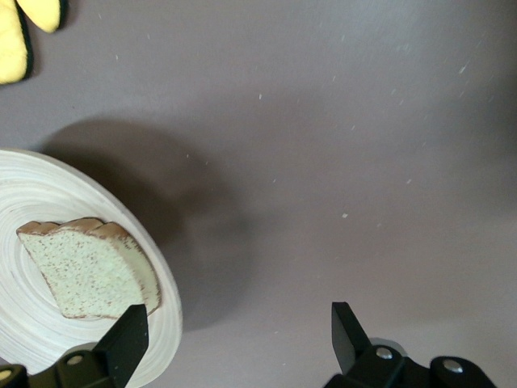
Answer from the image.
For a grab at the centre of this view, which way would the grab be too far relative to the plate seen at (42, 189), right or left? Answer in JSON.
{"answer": "right"}
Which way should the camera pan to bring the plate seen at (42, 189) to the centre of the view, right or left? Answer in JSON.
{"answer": "left"}
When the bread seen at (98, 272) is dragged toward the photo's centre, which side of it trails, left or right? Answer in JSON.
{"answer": "left"}
